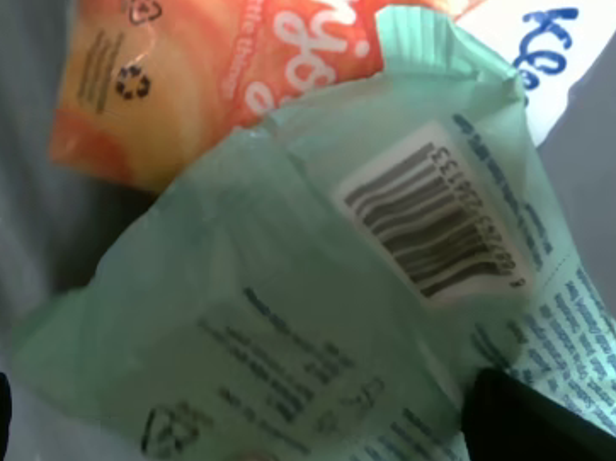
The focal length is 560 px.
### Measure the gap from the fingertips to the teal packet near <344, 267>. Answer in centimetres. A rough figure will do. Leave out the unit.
3

